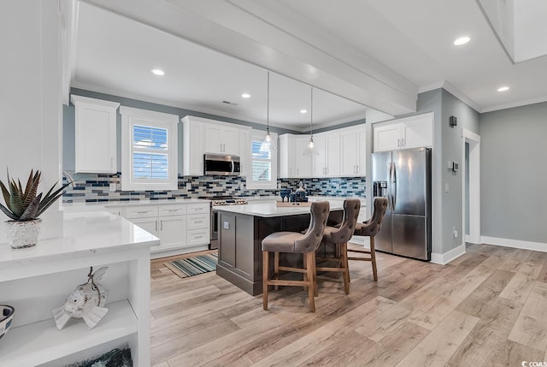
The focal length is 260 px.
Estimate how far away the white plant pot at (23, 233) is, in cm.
102.6
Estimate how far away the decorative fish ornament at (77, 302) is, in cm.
114.4
